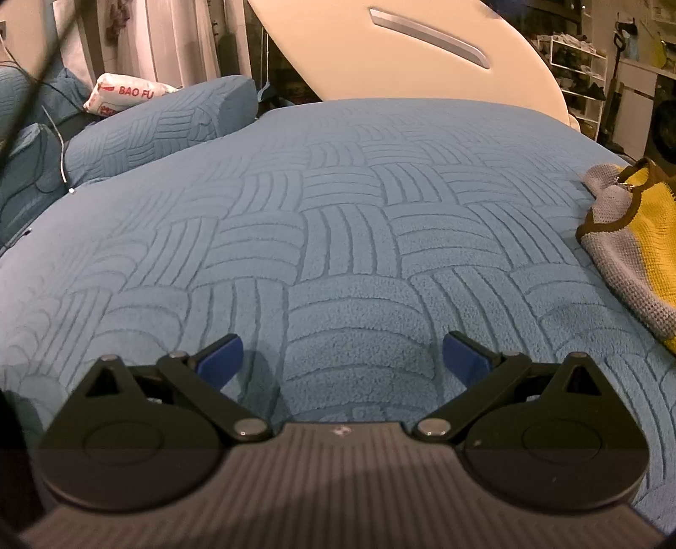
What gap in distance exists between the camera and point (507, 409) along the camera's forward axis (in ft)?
0.196

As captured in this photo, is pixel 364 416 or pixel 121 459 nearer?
pixel 121 459

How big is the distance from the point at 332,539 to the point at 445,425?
36 millimetres

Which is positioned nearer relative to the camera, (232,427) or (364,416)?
(232,427)

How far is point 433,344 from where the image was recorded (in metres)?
0.153

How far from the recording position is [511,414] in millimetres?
58

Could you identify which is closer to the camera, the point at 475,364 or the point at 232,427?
the point at 232,427

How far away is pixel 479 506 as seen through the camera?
0.037 metres

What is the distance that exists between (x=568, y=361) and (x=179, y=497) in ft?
0.341

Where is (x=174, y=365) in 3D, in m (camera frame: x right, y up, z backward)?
(-0.052, -0.027, -0.084)

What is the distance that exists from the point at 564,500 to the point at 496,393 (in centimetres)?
3.9

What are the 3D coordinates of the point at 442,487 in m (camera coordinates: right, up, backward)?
(0.017, -0.036, -0.043)

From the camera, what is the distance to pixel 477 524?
3.4 centimetres

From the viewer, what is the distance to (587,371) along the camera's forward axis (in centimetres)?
6.8

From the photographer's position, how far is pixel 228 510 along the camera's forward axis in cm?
3.7

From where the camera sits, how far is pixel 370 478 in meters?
0.046

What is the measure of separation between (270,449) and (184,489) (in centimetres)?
1.9

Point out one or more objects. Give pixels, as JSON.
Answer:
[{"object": "white bag", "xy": [126, 94]}, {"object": "pale curved headboard", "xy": [422, 50]}, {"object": "sweater", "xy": [633, 250]}, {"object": "matching blue pillow", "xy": [164, 126]}]
